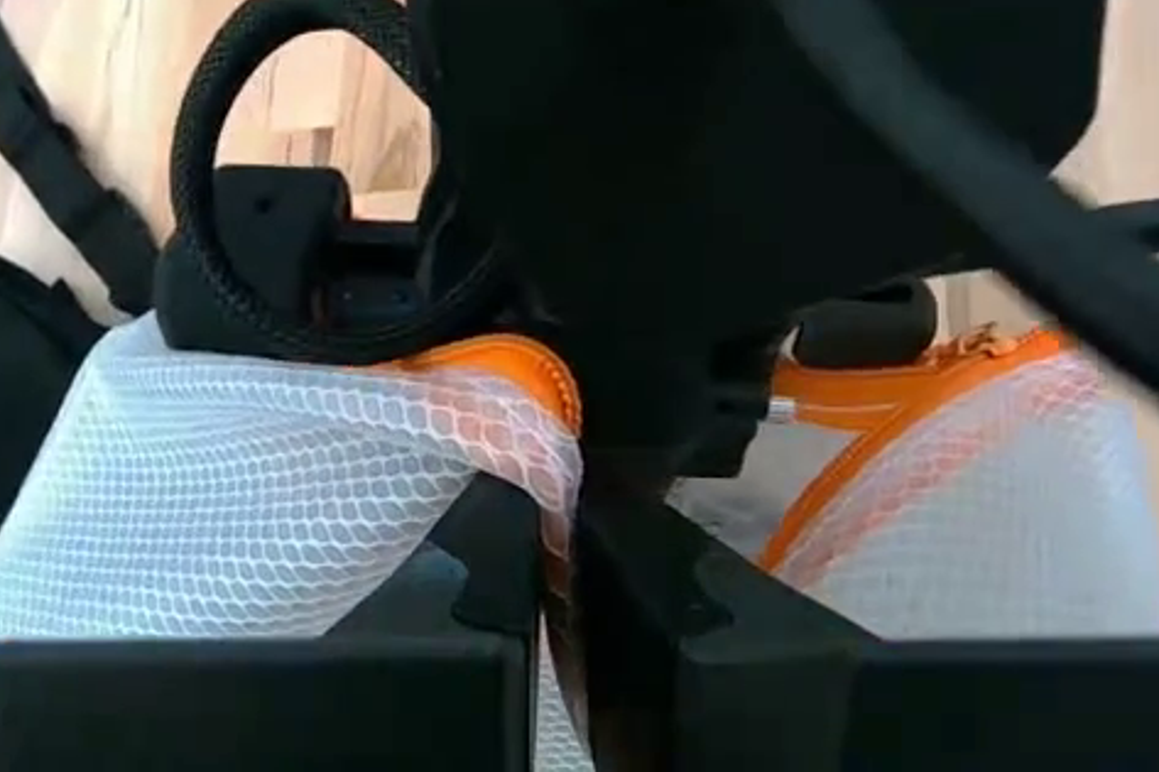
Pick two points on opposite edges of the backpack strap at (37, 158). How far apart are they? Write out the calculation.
Real span ≈ 3.0 cm
Endpoints: (17, 173), (71, 135)
Span in pixels = √((71 − 17)² + (173 − 135)²) = 66 px
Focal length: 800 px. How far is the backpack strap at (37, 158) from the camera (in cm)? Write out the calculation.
Distance = focal length × real span ÷ span in pixels = 800 × 3.0 ÷ 66 = 36.4 cm
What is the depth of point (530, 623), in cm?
6.1
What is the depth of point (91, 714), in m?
0.035
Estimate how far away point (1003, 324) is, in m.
0.236
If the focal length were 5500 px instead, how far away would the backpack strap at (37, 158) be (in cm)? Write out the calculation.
Distance = focal length × real span ÷ span in pixels = 5500 × 3.0 ÷ 66 = 250.0 cm
